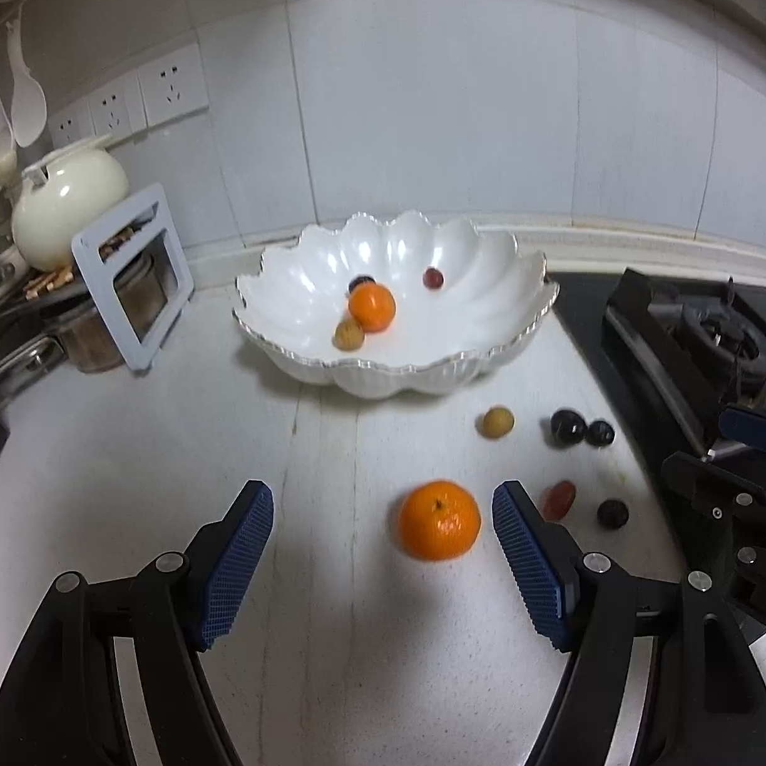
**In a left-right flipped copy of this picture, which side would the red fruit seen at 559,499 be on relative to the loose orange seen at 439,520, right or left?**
Left

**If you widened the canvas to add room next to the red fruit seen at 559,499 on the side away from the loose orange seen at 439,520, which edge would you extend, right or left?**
Right

